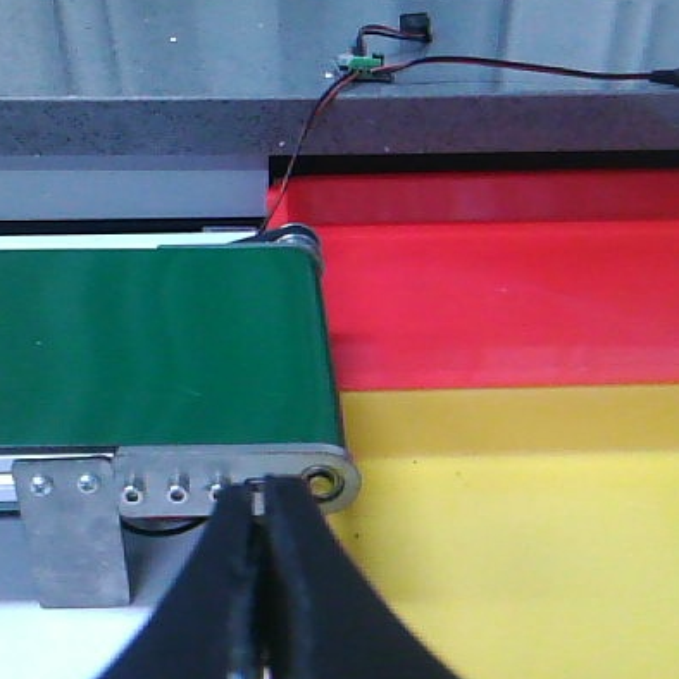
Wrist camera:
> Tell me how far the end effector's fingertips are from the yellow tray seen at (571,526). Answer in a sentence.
The Euclidean distance from the gripper fingertips to the yellow tray seen at (571,526) is 10.3 in.
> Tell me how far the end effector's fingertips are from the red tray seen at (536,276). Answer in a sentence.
The Euclidean distance from the gripper fingertips to the red tray seen at (536,276) is 17.6 in.
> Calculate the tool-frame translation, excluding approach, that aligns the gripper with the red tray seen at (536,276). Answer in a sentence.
The sideways and vertical offset from the gripper's axis to the red tray seen at (536,276) is 6.6 in right and 3.6 in down.
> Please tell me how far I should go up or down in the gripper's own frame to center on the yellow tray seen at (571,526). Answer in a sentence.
The gripper's vertical error to the yellow tray seen at (571,526), expressed in its own frame, is 5.0 in down.
